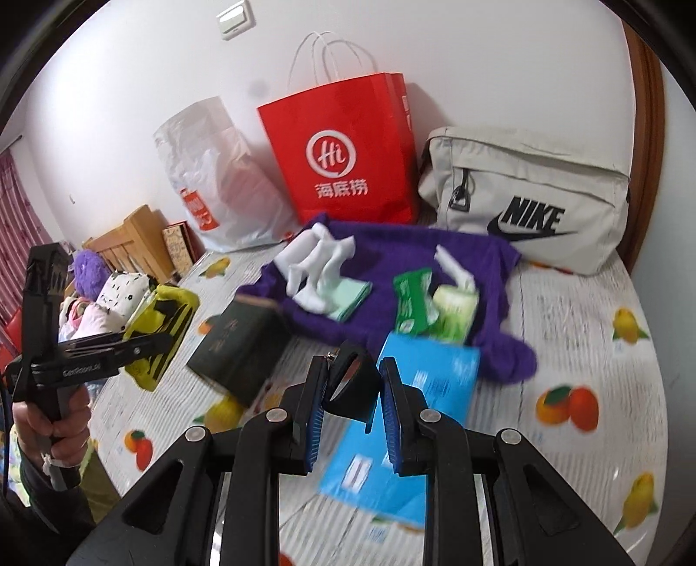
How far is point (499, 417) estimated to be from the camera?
0.697ft

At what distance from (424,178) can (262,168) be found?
387 millimetres

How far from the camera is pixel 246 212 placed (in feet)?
1.510

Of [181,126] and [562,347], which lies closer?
[562,347]

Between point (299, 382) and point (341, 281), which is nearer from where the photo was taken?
point (299, 382)

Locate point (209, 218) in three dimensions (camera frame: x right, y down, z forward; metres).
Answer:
(-0.281, -0.152, 0.455)

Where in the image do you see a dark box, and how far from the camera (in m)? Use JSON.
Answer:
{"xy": [239, 344], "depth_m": 0.270}

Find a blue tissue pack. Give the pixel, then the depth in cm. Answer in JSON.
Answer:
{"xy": [445, 372], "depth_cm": 20.2}

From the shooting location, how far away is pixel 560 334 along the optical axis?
251 mm

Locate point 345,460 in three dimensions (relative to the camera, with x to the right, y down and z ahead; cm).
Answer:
(-0.6, 12.2, 17.2)

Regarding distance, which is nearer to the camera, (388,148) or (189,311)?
(189,311)

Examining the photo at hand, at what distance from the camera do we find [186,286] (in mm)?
509

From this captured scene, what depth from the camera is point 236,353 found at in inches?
10.36

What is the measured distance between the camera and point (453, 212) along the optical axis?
1.195ft

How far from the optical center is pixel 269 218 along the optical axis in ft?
1.624

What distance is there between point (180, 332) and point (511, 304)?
37.3cm

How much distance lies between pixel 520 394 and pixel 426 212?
14.61 inches

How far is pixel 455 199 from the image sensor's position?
357 millimetres

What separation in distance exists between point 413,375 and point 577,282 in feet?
1.011
